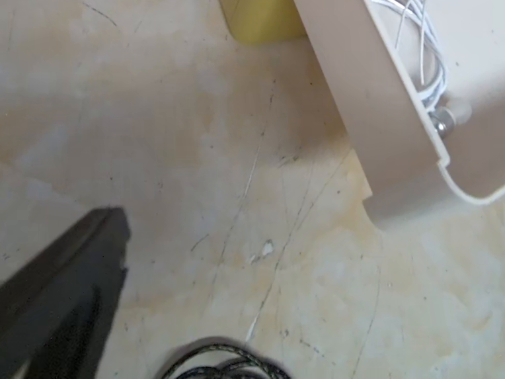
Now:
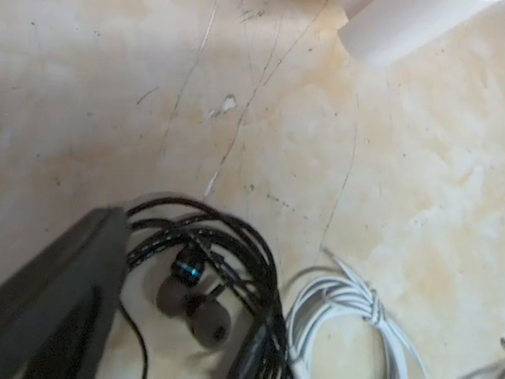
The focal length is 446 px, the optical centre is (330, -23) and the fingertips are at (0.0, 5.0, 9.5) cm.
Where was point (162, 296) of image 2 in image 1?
out of view
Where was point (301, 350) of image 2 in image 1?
out of view
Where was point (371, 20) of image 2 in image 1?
[390, 205]
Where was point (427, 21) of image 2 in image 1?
[435, 212]
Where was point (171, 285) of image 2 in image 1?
out of view
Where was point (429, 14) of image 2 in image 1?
[435, 208]
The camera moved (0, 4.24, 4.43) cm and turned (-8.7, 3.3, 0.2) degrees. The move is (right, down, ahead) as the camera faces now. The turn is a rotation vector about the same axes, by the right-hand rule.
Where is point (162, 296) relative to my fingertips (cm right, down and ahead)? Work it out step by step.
Same point in image 1: out of view, so can't triangulate
Estimated depth ≈ 15.7 cm
Right of the camera ≈ -5.9 cm
Down from the camera ≈ 10.5 cm
Offset = (right, down, depth) - fingertips = (-5.9, 10.5, 15.7) - (0.0, 5.0, 9.5) = (-5.9, 5.5, 6.2) cm
If I closed now, would that point be between the fingertips? no
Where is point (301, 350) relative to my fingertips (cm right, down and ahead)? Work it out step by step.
Same point in image 1: out of view, so can't triangulate
Estimated depth ≈ 17.0 cm
Right of the camera ≈ -1.1 cm
Down from the camera ≈ 13.3 cm
Offset = (right, down, depth) - fingertips = (-1.1, 13.3, 17.0) - (0.0, 5.0, 9.5) = (-1.1, 8.3, 7.5) cm
If I closed now, would that point be between the fingertips? no
